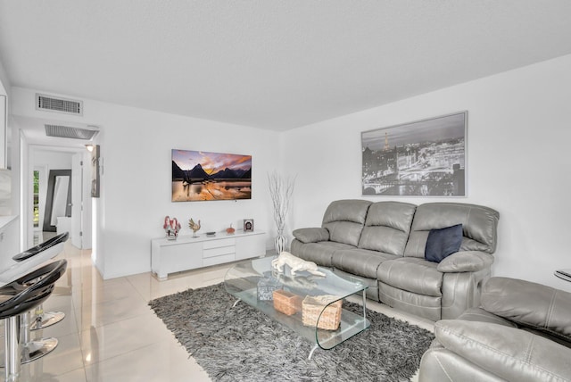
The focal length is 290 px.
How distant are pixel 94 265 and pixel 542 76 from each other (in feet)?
20.6

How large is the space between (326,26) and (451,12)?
87cm

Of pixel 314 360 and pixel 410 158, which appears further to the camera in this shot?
pixel 410 158

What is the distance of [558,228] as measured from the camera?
8.80 feet

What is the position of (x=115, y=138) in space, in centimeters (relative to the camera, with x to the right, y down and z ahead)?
(-236, -72, 399)

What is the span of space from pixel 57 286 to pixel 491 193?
17.3ft

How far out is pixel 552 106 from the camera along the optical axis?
2.71m

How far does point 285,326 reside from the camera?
231 centimetres

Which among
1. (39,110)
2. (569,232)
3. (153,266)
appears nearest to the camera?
(569,232)

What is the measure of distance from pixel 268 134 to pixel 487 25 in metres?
4.06

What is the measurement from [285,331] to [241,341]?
15.2 inches

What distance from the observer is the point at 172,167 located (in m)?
4.47

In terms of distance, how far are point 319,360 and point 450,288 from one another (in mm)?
1316

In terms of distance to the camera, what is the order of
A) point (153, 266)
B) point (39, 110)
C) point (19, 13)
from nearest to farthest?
point (19, 13) → point (39, 110) → point (153, 266)

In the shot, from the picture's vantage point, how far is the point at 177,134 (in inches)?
179

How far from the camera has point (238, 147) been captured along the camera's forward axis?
529cm

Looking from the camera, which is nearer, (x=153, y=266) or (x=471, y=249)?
(x=471, y=249)

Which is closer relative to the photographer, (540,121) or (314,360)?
(314,360)

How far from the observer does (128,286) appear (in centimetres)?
367

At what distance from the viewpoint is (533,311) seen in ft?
4.89

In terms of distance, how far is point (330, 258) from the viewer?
137 inches

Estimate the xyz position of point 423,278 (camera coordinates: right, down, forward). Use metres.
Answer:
(1.26, 0.79, 2.62)

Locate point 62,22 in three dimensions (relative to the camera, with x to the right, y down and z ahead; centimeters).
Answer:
(-163, -123, 210)
